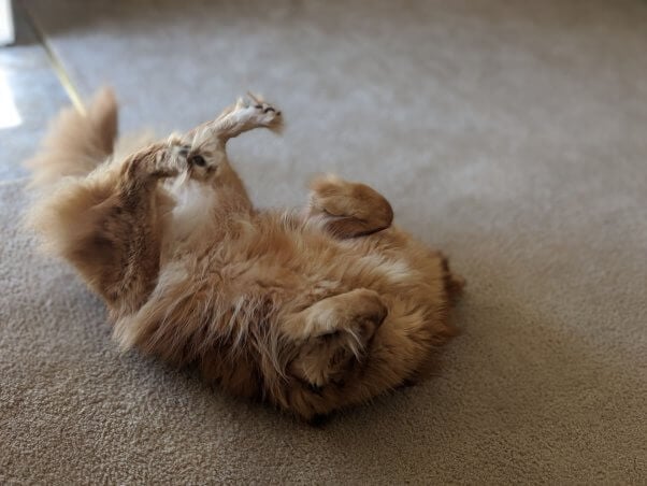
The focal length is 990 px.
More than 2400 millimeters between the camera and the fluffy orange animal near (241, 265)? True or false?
False.

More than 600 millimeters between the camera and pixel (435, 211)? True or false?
True.

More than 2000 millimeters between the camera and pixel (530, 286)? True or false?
False.

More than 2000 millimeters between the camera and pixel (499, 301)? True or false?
False.

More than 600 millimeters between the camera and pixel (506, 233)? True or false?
True.

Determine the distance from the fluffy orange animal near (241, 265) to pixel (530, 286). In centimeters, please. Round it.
38

